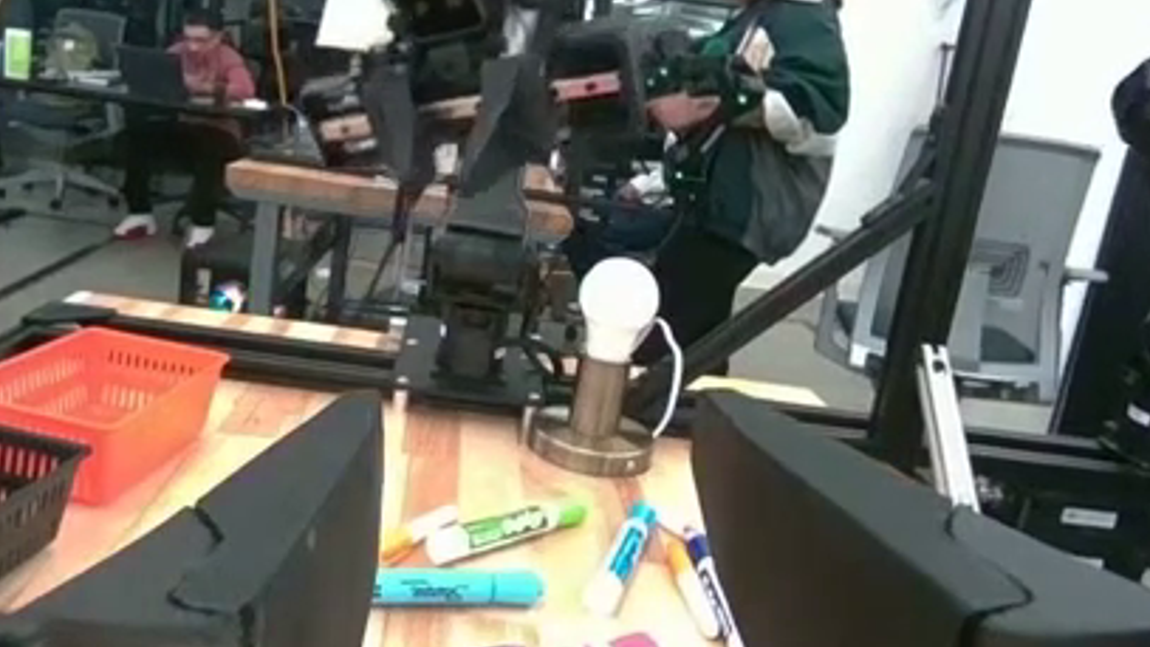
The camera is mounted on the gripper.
How wide is the white cap located at (617, 298) where the fingers would close on it?
A) 31 millimetres B) 54 millimetres
B
Roughly how long would you say the white cap located at (617, 298) is?
A) 117 millimetres B) 79 millimetres
B
